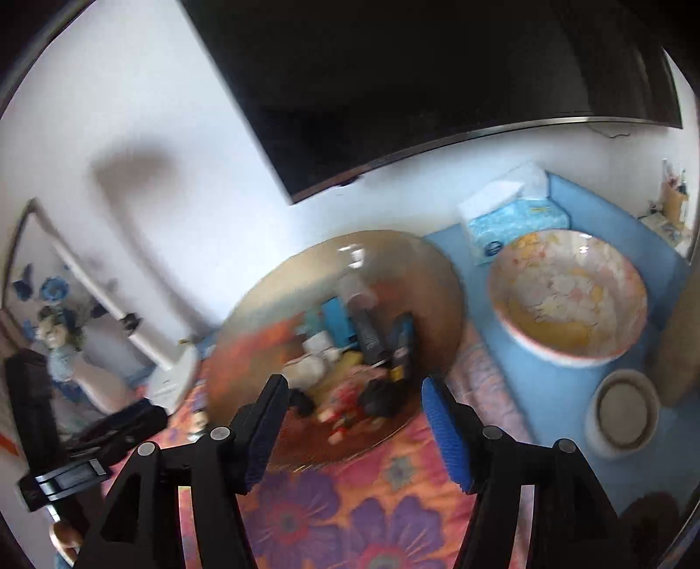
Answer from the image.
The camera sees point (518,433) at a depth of one hundred sixty-seven millimetres.
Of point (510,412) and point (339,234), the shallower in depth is point (510,412).
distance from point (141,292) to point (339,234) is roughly three hundred eighty-eight millimetres
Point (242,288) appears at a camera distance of four hundred twenty-seven millimetres.
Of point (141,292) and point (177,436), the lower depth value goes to point (177,436).
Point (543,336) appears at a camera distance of two hundred nine millimetres.
